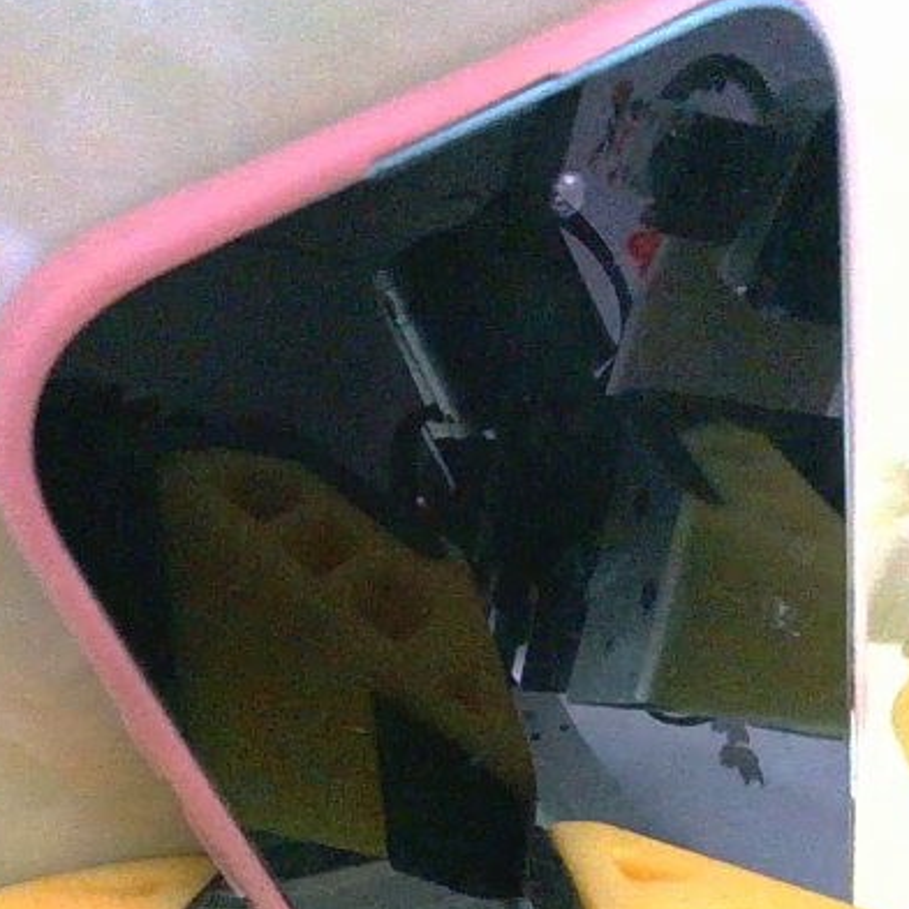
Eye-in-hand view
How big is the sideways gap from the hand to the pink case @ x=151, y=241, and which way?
1.5 centimeters left, approximately.
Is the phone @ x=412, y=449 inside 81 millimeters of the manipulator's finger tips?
Yes
